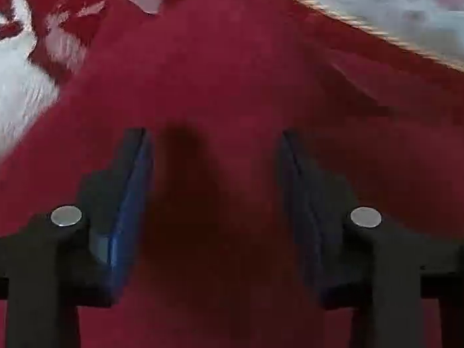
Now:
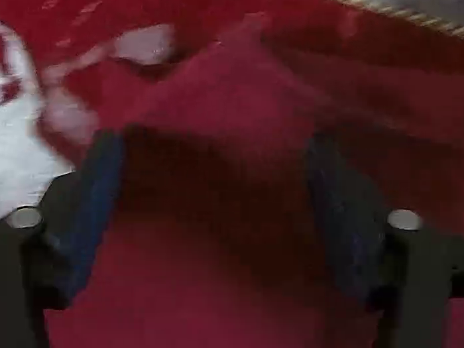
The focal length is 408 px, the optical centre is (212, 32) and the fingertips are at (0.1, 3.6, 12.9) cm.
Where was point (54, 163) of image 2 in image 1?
[40, 88]
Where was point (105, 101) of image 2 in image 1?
[94, 45]
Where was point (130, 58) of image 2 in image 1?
[124, 15]
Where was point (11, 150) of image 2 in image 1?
out of view
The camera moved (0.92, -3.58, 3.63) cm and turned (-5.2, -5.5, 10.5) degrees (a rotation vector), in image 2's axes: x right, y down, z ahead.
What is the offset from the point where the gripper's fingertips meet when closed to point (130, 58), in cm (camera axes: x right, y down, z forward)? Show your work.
Same point in image 1: (124, 15)
Lens distortion: small
Without the rotation = (124, 15) rotated by (5.2, 5.5, -10.5) degrees = (159, -9)
Parallax in y = -9 - 58 = -67 px
Pixels from centre = -9 - 32 = -41 px
Depth = (focal length * move down - pixels from centre * move ahead) / parallax = (408 * (-3.58) - (-41) * 3.63) / (-67) = (-1460.64 - (-148.83)) / (-67) = -1311.81 / (-67) = 19.6 cm
Right of the camera = (x - centre x) * depth / focal length = (130 - 212) * 19.6 / 408 = -3.9 cm
Down from the camera = (y - centre y) * depth / focal length = (58 - 32) * 19.6 / 408 = 1.2 cm
From the fingertips = (right, down, depth) - fingertips = (-3.9, 1.2, 19.6) - (0.1, 3.6, 12.9) = (-4.0, -2.4, 6.7) cm
Would the fingertips close on that exact spot? no
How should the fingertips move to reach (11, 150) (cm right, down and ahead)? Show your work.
Same point in image 1: out of view, so can't triangulate
Depth: about 18.4 cm
Right of the camera: about -10.3 cm
Down from the camera: about 6.1 cm
From the fingertips = (right, down, depth) - fingertips = (-10.3, 6.1, 18.4) - (0.1, 3.6, 12.9) = (-10.4, 2.5, 5.5) cm
Would the fingertips close on that exact spot? no
